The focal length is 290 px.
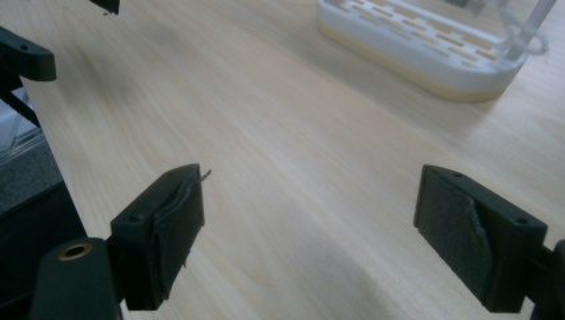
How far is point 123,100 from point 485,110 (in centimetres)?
26.2

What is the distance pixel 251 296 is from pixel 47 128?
20.0cm

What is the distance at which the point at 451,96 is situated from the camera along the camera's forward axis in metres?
0.20

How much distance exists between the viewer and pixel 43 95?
0.24 m

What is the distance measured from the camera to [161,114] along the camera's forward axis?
0.702 ft

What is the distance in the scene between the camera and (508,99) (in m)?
0.19

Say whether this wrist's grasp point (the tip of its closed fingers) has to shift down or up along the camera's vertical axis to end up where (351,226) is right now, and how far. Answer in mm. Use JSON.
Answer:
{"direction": "down", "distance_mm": 28}

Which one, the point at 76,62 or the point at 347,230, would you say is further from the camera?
the point at 76,62

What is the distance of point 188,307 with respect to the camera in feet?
0.45

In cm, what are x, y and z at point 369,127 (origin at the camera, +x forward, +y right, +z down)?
(19.0, 5.8, -2.1)

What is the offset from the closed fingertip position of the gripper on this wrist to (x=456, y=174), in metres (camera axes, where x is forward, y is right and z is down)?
(-0.025, 0.044, -0.002)

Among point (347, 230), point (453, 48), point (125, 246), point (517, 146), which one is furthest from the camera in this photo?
point (453, 48)

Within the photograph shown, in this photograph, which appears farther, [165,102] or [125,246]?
[165,102]

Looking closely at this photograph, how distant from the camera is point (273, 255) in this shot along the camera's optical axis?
0.15m

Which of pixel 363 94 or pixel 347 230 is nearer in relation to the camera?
pixel 347 230

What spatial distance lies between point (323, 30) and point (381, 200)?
16.6 centimetres

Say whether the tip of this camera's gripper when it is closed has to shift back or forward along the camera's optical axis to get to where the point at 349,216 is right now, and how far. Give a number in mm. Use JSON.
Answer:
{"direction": "forward", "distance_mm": 43}

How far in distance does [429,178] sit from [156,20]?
30.8 cm

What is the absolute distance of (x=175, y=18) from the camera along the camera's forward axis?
0.968 ft

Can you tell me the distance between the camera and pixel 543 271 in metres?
0.06

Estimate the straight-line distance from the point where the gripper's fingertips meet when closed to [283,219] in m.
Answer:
0.05

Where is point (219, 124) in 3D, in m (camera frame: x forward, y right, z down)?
(0.202, -0.044, -0.025)

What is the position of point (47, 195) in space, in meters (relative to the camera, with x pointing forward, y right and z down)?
(0.334, -0.273, 0.041)

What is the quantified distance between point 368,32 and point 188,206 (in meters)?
0.20

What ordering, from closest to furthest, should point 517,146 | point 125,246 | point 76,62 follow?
point 125,246, point 517,146, point 76,62

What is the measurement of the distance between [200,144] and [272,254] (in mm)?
89

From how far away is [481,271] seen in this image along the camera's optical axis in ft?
0.23
